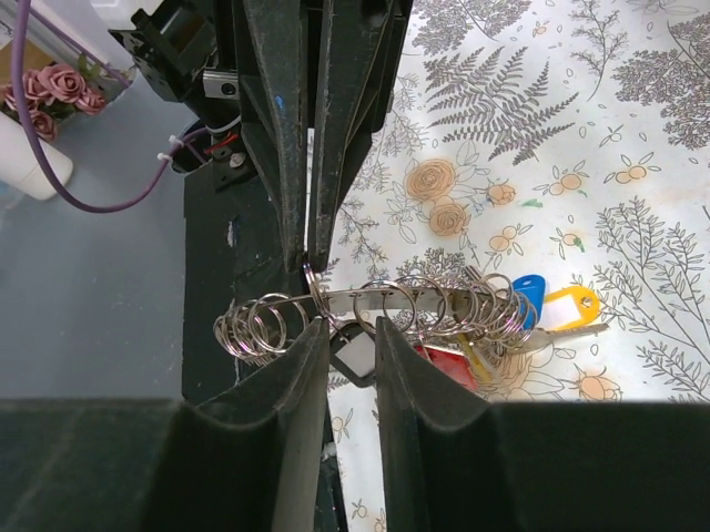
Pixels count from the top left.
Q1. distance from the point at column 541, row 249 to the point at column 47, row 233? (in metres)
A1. Around 0.622 metres, point to point.

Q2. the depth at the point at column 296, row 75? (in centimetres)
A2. It's 12.7 centimetres away.

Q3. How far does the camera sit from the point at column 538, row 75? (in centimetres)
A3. Roughly 33.1 centimetres.

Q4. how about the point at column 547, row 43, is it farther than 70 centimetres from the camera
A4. no

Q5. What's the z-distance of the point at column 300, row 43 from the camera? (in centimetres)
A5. Roughly 12.6 centimetres.

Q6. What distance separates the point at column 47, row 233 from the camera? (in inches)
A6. The depth is 23.0 inches.

